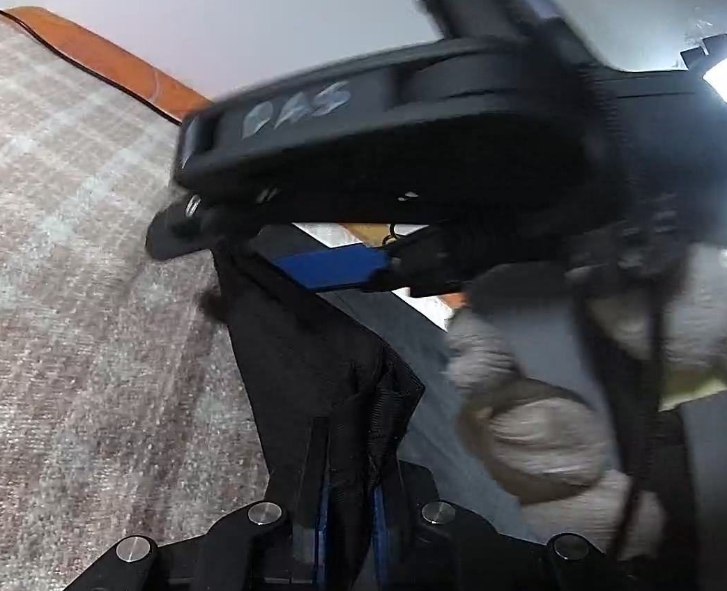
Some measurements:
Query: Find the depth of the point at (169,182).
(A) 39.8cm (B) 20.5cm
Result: B
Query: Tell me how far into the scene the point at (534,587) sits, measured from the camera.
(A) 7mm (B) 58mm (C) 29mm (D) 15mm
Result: B
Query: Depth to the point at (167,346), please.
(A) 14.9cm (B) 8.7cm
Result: A
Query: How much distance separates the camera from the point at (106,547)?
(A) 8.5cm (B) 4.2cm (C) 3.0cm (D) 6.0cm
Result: A
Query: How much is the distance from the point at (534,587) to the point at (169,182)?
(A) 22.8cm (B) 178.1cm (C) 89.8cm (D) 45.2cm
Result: A
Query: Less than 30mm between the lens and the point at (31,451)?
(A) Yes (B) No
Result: B
